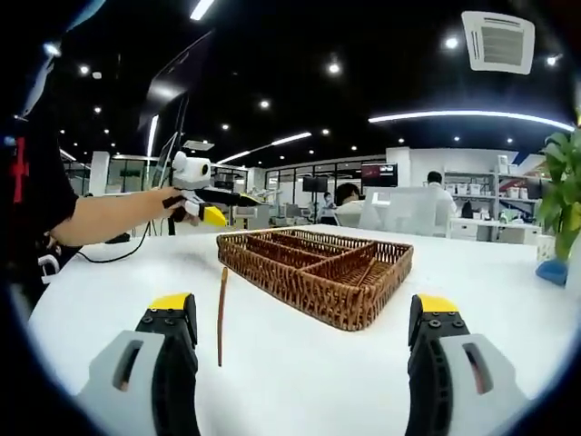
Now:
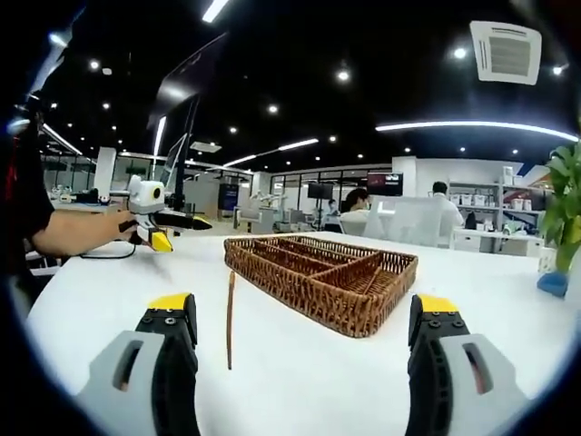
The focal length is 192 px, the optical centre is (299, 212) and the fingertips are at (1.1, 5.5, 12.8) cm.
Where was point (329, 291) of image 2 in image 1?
[319, 283]
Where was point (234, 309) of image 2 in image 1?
[225, 305]
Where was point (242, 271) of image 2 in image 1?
[235, 266]
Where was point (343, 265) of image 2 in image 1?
[335, 257]
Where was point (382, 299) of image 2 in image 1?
[375, 290]
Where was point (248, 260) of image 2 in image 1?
[240, 255]
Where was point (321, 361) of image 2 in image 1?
[313, 357]
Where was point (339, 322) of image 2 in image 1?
[332, 315]
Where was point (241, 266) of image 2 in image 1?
[233, 262]
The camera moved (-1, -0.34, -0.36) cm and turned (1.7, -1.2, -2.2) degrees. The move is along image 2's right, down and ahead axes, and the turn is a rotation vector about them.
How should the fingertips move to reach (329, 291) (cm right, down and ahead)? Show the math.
Match in image 1: (319, 283)
Lens distortion: small
Without the rotation = (319, 283) rotated by (-1.7, 1.2, 2.2) degrees = (320, 291)
Disparity in x = 320 - 329 = -9 px, too small to triangulate
Depth by eye ≈ 19.9 cm
Right of the camera ≈ 3.2 cm
Down from the camera ≈ 8.8 cm
Offset = (right, down, depth) - fingertips = (3.2, 8.8, 19.9) - (1.1, 5.5, 12.8) = (2.1, 3.3, 7.1) cm
Between the fingers? no
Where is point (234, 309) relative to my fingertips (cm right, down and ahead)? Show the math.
Match in image 1: (225, 305)
Lens distortion: too large to triangulate
Depth by eye ≈ 22.1 cm
Right of the camera ≈ -8.8 cm
Down from the camera ≈ 12.9 cm
Offset = (right, down, depth) - fingertips = (-8.8, 12.9, 22.1) - (1.1, 5.5, 12.8) = (-9.9, 7.4, 9.3) cm
Between the fingers? no
